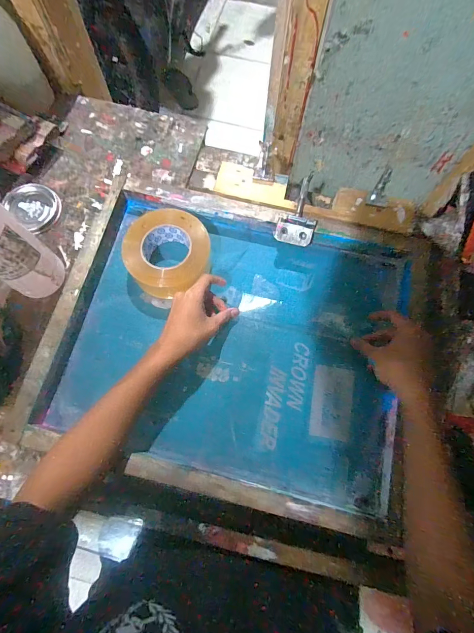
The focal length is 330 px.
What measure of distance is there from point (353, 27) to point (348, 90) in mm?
86

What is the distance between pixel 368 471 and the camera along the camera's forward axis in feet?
1.514

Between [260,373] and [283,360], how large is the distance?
0.043 m

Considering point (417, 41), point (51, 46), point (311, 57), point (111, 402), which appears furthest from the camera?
point (51, 46)

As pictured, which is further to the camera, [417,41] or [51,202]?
[51,202]

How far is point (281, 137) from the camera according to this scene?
25.59 inches

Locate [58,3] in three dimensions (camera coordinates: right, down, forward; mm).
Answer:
(-300, -522, 568)

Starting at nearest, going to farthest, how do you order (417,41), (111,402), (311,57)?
(111,402) < (417,41) < (311,57)

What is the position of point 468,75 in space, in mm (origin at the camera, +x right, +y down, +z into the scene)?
(331, -342, 485)

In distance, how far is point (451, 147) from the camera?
1.934 ft

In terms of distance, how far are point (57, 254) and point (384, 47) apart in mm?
595

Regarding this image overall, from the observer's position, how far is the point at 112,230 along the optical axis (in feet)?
1.856

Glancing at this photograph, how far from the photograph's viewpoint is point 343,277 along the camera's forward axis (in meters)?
0.544

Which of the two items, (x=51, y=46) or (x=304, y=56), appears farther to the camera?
(x=51, y=46)

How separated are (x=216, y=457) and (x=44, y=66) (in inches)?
29.02

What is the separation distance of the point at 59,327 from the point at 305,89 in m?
0.551

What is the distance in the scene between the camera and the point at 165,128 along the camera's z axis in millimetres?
649

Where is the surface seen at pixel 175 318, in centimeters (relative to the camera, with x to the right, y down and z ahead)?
(-8.7, 0.5, 45.8)

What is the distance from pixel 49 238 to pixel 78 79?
33.2cm

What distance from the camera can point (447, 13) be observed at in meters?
0.433

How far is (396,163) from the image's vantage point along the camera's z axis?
636mm

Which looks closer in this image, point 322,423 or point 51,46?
point 322,423

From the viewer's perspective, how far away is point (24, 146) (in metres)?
0.577
